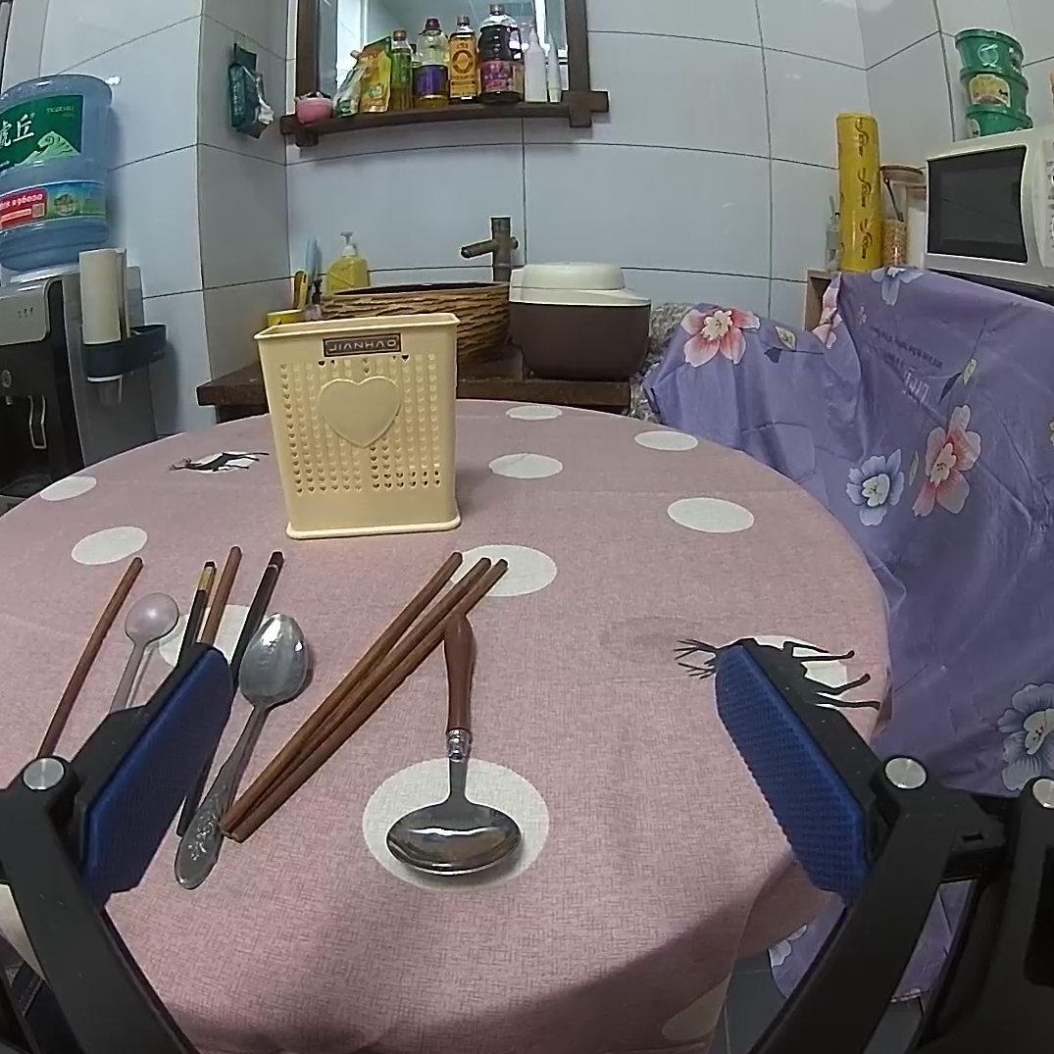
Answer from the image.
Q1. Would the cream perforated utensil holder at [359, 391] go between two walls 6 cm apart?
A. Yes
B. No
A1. B

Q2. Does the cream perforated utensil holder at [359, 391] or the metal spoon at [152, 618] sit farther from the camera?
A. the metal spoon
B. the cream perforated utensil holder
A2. B

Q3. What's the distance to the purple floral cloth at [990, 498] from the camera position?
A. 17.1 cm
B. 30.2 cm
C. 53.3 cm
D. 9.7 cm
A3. C

